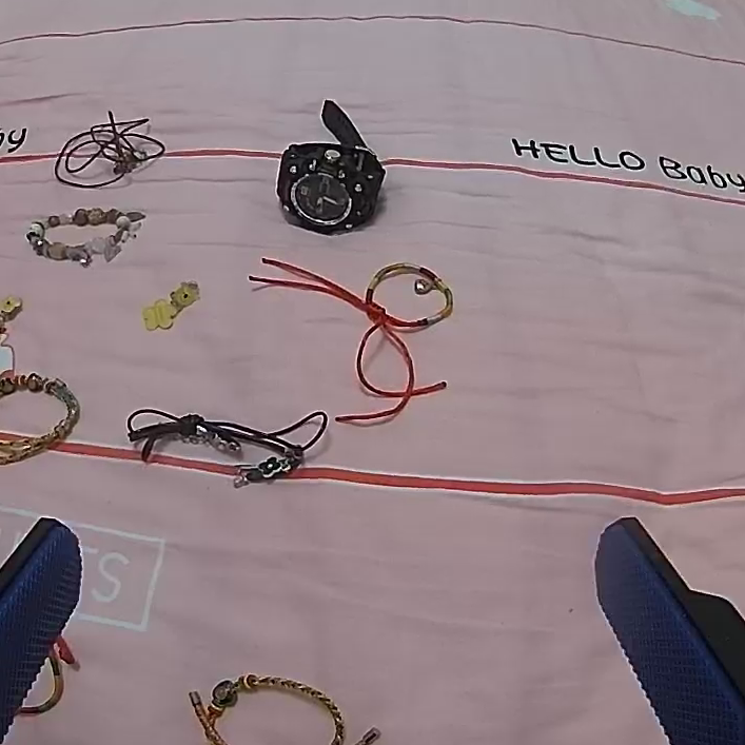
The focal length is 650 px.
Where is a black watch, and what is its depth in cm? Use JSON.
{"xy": [329, 184], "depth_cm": 38.6}
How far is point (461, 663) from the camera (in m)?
0.248
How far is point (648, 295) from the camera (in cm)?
36.0
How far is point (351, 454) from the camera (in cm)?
30.4
